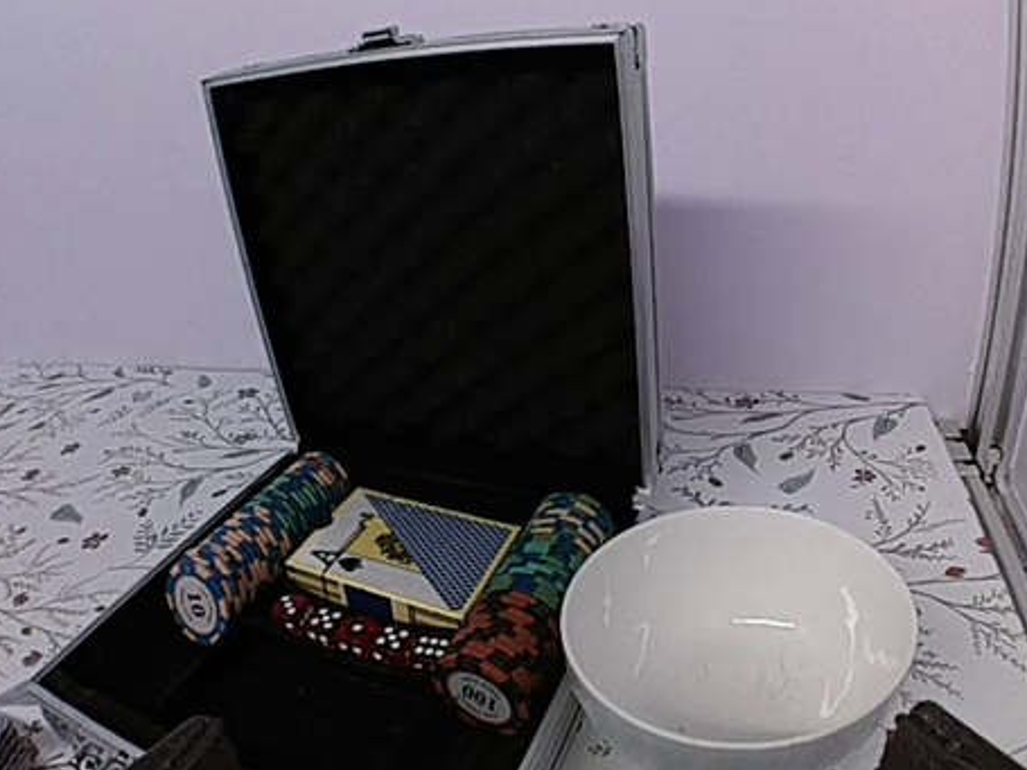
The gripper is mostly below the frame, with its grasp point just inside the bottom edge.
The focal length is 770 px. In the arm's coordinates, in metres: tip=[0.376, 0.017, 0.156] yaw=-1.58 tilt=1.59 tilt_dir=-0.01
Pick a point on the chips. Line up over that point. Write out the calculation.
Chips: pixel (251, 552)
Where the gripper would land: below the picture
Offset right in the picture ≈ -0.142 m
Offset up in the picture ≈ 0.198 m
Picture right, in the arm's axes = (cos(yaw), sin(yaw)) = (cos(-1.58), sin(-1.58)) = (-0.009, -1.000)
Picture up, in the arm's axes = (-sin(yaw), cos(yaw)) = (1.000, -0.009)
Move = offset right × picture right + offset up × picture up = -0.142 × (-0.009, -1.000) + 0.198 × (1.000, -0.009) = (0.199, 0.140) m
Goal = tip + move = (0.376, 0.017) + (0.199, 0.140) = (0.575, 0.157) m
Length of the move = √(0.199² + 0.140²) = 0.243 m
Lined up already (within 0.02 m)? 0.243 ≥ 0.02, so no
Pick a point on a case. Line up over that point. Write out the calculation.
Case: pixel (436, 240)
Where the gripper would land: below the picture
Offset right in the picture ≈ -0.049 m
Offset up in the picture ≈ 0.255 m
Picture right, in the arm's axes = (cos(yaw), sin(yaw)) = (cos(-1.58), sin(-1.58)) = (-0.009, -1.000)
Picture up, in the arm's axes = (-sin(yaw), cos(yaw)) = (1.000, -0.009)
Move = offset right × picture right + offset up × picture up = -0.049 × (-0.009, -1.000) + 0.255 × (1.000, -0.009) = (0.255, 0.047) m
Goal = tip + move = (0.376, 0.017) + (0.255, 0.047) = (0.631, 0.064) m
Length of the move = √(0.255² + 0.047²) = 0.259 m
Lined up already (within 0.02 m)? 0.259 ≥ 0.02, so no
